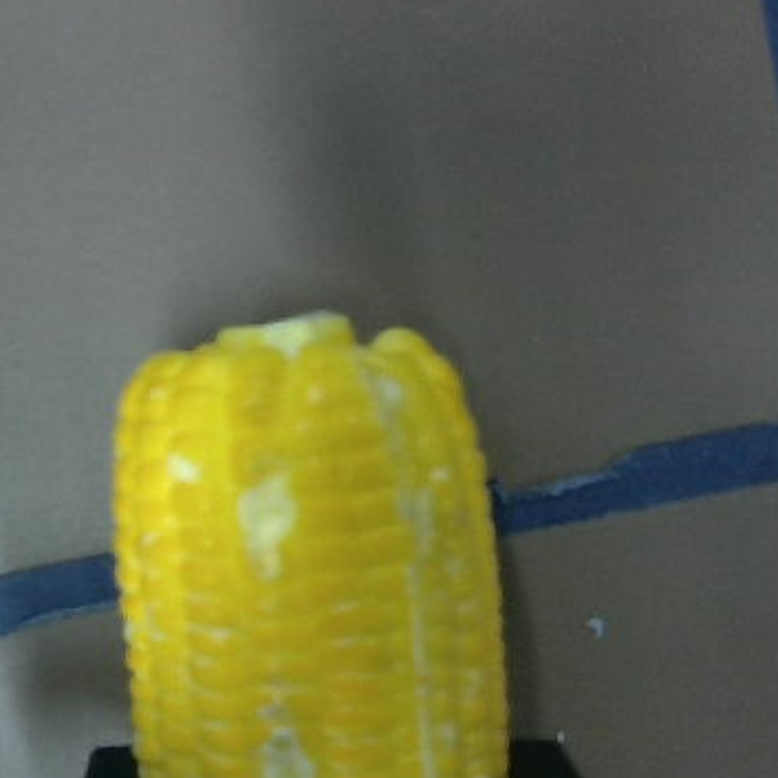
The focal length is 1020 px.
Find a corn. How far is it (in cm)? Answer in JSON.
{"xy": [309, 563], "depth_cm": 12.2}
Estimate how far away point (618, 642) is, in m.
0.180
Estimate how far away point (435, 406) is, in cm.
13.2
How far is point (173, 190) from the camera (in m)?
0.177
